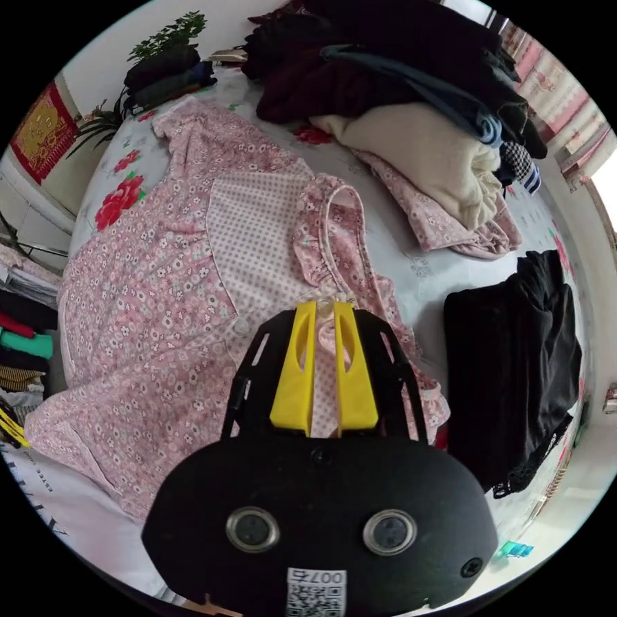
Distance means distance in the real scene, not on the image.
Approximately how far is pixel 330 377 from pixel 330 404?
0.030m

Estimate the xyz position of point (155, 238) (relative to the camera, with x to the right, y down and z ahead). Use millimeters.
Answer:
(-219, -99, 212)

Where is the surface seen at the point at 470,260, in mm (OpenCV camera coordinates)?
(281, -84, 257)

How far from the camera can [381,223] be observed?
0.252 metres

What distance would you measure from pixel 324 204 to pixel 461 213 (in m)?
0.236

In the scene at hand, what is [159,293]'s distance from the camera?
0.655 ft

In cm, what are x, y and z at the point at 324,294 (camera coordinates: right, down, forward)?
(1.8, -1.6, 21.7)

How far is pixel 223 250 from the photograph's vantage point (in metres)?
0.218

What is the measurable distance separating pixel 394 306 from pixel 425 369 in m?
0.093

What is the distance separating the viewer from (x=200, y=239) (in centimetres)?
21.9

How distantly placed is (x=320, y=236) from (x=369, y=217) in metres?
0.094

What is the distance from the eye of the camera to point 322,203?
206 millimetres

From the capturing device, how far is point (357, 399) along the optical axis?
64mm

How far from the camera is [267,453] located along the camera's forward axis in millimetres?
45

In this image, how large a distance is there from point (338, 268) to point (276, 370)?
177 millimetres

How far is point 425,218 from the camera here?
0.220 meters

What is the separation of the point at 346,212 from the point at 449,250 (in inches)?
7.30

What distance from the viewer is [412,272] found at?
9.46 inches
